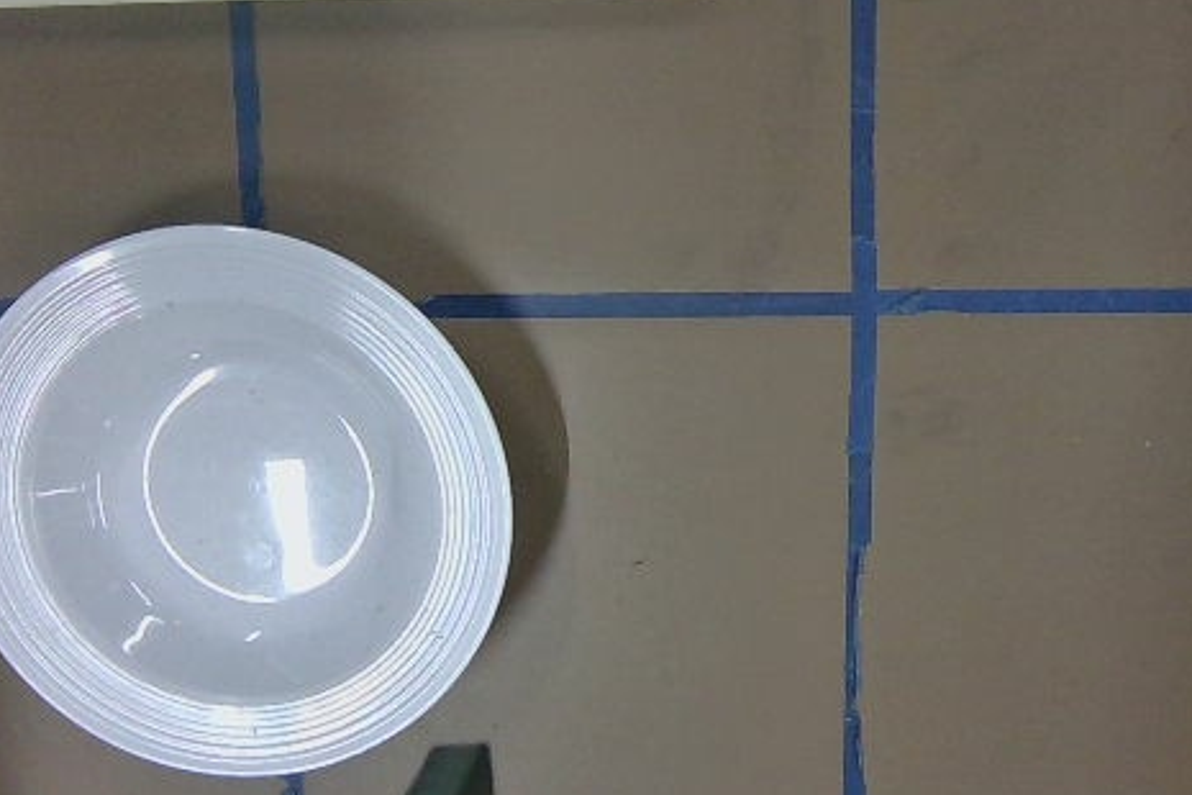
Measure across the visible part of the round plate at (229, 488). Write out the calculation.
Actual size ≈ 22.3 cm
Opposite edges: (226, 229), (226, 773)
Size in pixels = 773 - 229 = 544 px
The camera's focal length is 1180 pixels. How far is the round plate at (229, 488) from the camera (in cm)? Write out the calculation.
Depth = focal length · actual size / size in pixels = 1180 · 22.3 / 544 = 48.4 cm
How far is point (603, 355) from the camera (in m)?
0.48
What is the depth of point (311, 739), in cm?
48.5
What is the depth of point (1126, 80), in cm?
46.6
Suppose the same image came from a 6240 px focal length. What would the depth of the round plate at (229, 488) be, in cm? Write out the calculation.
Depth = focal length · actual size / size in pixels = 6240 · 22.3 / 544 = 255.8 cm
